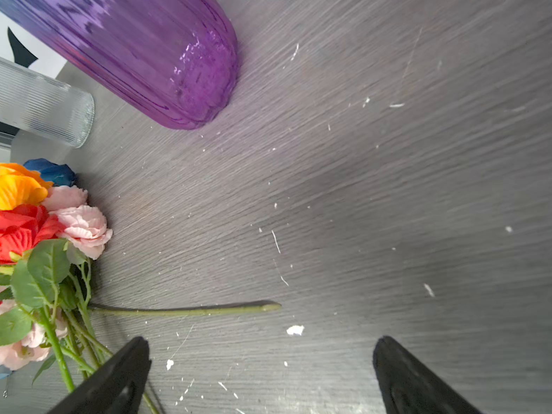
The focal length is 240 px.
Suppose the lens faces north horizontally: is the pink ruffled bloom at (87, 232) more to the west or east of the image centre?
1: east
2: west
2: west
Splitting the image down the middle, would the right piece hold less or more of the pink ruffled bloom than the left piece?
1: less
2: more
1: less
